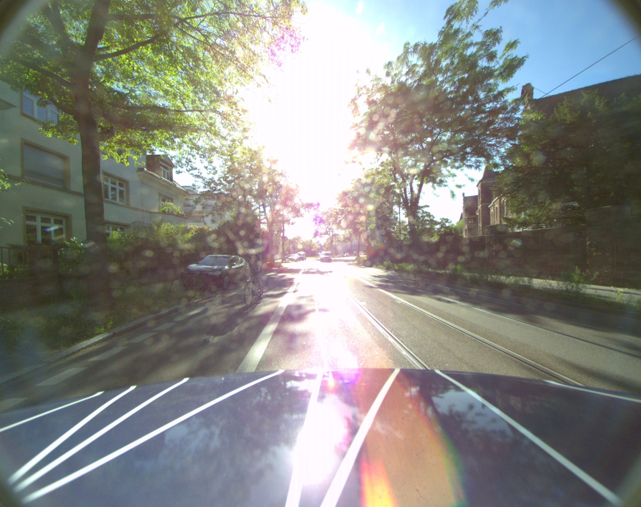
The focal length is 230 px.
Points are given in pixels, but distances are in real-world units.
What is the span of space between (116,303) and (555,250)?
15.9 meters

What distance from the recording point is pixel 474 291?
9.28 meters

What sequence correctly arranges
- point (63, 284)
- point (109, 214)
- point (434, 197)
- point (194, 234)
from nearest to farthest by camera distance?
point (63, 284) → point (109, 214) → point (434, 197) → point (194, 234)

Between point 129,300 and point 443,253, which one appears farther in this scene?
point 443,253

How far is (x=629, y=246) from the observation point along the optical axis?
24.1ft

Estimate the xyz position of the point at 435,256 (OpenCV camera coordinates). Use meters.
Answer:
(9.54, 0.00, 18.85)

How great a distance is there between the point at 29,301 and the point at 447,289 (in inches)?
577

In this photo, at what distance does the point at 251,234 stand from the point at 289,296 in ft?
73.1

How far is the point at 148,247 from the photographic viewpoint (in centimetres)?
1148

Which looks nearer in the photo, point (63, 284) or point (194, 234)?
point (63, 284)

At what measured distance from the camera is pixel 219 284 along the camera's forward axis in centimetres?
980

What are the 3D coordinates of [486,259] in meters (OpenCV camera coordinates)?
(9.76, 0.23, 13.36)

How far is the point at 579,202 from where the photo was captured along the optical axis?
1312 centimetres

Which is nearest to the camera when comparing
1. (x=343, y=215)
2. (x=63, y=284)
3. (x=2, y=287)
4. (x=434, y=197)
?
(x=2, y=287)

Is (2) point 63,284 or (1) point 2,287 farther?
(2) point 63,284

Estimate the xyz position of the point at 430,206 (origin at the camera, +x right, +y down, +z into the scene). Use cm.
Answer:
(2054, -930, 4250)

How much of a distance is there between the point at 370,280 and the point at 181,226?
16.1m

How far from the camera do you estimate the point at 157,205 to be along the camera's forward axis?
19.4m

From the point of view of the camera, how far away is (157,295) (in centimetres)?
789

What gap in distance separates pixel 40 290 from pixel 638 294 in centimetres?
1843

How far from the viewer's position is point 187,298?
7.67 meters

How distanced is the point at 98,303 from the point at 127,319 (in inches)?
27.5

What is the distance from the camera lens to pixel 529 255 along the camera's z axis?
10792mm
